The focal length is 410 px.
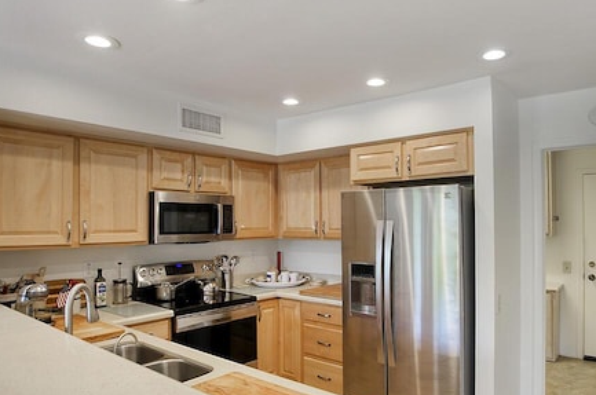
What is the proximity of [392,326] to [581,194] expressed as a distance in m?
2.94

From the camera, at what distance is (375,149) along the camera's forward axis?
10.1 ft

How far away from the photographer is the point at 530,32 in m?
1.89

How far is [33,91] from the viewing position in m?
2.46

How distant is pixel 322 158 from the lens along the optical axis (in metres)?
3.79

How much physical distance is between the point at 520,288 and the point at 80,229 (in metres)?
3.06

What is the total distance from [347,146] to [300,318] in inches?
58.2

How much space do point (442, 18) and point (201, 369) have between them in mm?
1835

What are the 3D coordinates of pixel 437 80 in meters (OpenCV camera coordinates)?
(0.89, -0.74, 2.58)

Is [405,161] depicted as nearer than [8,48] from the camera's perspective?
No

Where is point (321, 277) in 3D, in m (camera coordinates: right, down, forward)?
(0.25, 0.81, 4.11)

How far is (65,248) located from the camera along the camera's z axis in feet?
9.86

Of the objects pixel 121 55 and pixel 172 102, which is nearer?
pixel 121 55

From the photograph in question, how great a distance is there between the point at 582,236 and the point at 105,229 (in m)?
4.47

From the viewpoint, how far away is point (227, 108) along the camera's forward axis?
3350 mm

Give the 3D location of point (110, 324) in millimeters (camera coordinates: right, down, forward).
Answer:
(-1078, 745, 2516)

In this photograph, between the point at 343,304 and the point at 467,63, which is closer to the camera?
the point at 467,63

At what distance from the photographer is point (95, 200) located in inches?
115

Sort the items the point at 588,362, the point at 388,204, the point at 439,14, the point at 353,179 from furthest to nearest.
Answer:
1. the point at 588,362
2. the point at 353,179
3. the point at 388,204
4. the point at 439,14

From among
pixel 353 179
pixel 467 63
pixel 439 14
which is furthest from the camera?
pixel 353 179

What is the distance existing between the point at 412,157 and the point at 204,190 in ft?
5.64

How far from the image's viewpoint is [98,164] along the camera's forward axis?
117 inches

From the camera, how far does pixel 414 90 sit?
279 centimetres
